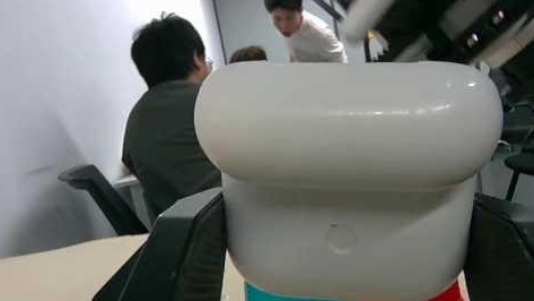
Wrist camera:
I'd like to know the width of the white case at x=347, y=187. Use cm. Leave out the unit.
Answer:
5.1
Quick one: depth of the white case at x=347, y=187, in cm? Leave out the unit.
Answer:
8.0
